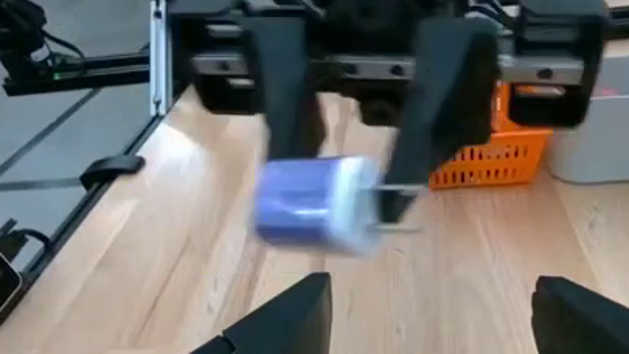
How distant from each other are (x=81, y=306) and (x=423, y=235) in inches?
9.93

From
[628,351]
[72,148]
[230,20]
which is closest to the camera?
[628,351]

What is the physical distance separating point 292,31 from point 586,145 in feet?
0.879

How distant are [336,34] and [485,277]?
7.74 inches

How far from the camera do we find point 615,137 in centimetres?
35.1

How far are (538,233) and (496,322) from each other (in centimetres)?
8.9

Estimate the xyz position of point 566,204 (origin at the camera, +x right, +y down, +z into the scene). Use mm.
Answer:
(196, 21, 367)

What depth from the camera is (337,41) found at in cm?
22.1

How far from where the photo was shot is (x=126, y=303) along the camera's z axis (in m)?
0.371

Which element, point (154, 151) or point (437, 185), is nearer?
point (437, 185)

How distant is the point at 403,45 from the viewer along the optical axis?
8.22 inches

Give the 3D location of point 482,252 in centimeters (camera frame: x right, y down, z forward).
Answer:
(12.0, 5.4, 34.4)

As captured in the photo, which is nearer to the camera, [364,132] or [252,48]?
[252,48]

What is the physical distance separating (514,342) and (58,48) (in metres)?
0.759

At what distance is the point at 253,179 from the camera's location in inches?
18.83

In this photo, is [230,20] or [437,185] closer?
[230,20]

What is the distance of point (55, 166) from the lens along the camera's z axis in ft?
7.757

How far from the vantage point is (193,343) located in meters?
0.327

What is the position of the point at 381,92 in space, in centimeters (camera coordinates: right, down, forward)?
(3.0, -3.7, 22.1)

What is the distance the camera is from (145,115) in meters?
0.637

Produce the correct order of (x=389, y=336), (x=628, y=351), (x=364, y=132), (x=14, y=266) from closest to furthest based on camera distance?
(x=628, y=351) < (x=389, y=336) < (x=14, y=266) < (x=364, y=132)

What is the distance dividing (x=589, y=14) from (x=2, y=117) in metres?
3.246

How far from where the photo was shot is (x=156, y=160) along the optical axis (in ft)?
1.769
